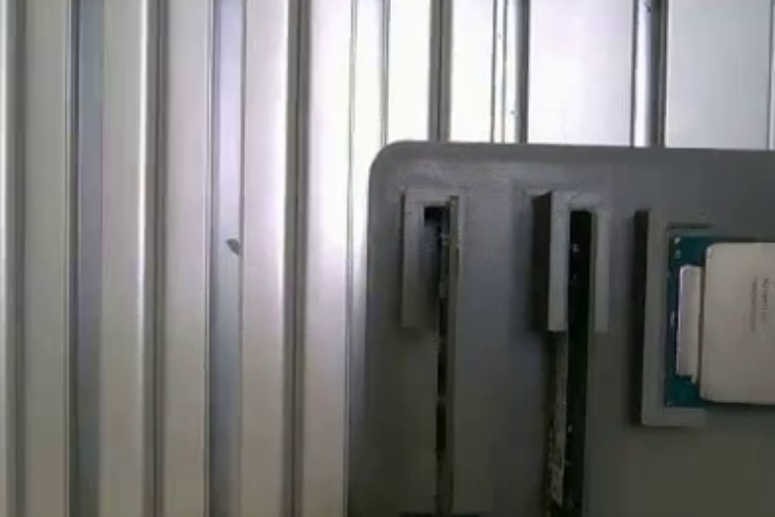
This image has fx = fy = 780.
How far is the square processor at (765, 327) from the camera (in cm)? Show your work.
True size ≈ 4.3 cm
Endpoints: (765, 404), (767, 241)
Apparent size = sqrt((767 - 765)^2 + (404 - 241)^2) = 163 px
Depth = focal length * true size / apparent size = 780 * 4.3 / 163 = 20.6 cm
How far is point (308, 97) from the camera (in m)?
0.222
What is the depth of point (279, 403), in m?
0.224
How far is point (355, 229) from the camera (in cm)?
22.2
